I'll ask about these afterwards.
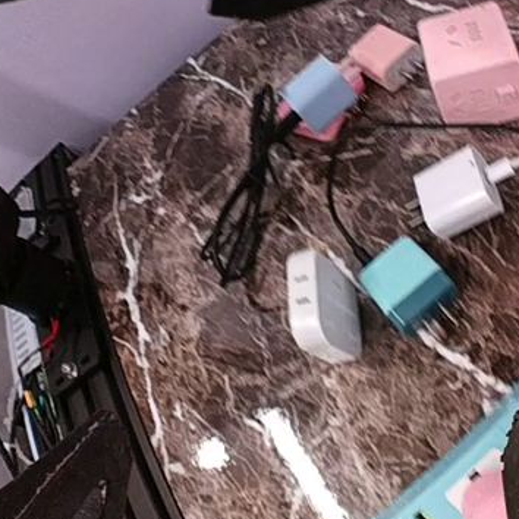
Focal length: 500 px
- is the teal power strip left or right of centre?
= right
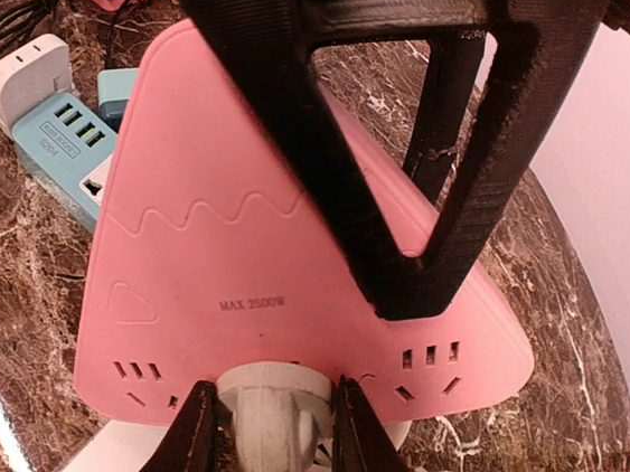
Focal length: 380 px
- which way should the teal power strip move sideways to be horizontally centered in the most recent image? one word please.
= right
